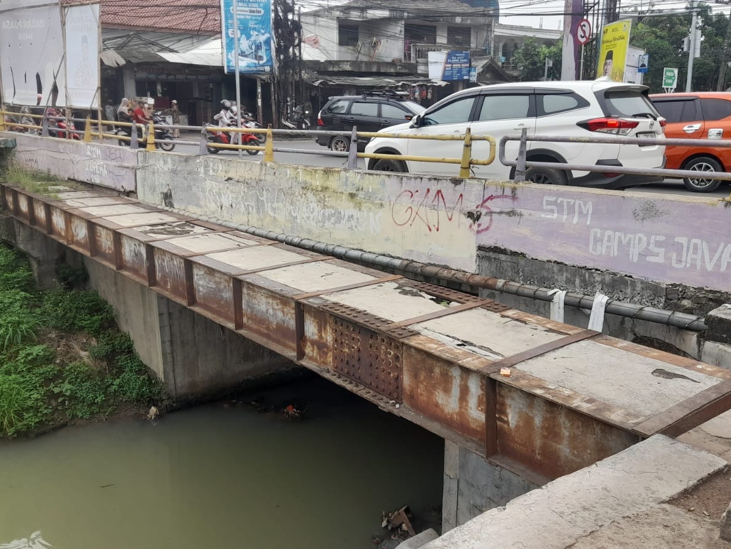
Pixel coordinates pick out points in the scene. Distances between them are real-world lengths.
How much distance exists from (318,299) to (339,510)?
416 centimetres

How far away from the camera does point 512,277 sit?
7.15 m

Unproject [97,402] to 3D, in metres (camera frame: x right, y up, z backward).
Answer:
(-4.83, -2.30, -11.70)

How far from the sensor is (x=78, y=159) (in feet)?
49.9

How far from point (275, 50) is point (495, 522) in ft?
91.4

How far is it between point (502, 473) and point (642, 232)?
98.8 inches

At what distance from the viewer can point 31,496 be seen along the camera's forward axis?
9437mm

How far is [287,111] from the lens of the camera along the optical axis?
28609 millimetres

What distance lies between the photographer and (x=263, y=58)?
70.5ft

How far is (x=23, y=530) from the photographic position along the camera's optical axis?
8700 mm

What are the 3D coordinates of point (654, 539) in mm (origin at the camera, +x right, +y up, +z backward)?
(1170, -1072, -2678)

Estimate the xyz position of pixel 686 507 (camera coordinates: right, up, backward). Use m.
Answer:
(1.44, -1.04, -2.97)

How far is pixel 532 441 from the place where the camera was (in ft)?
14.0

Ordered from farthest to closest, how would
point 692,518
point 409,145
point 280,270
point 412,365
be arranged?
point 409,145 > point 280,270 > point 412,365 > point 692,518

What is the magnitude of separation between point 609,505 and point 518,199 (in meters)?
4.44

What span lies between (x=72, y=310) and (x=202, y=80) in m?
18.4

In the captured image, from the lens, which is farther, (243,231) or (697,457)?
(243,231)

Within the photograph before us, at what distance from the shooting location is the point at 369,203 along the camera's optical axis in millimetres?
8581

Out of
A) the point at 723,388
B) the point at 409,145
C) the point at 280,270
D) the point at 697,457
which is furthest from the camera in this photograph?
the point at 409,145

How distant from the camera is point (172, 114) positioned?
2442cm

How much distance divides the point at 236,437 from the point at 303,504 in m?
2.41

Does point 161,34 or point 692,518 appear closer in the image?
point 692,518

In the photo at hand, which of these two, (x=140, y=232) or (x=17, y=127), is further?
(x=17, y=127)
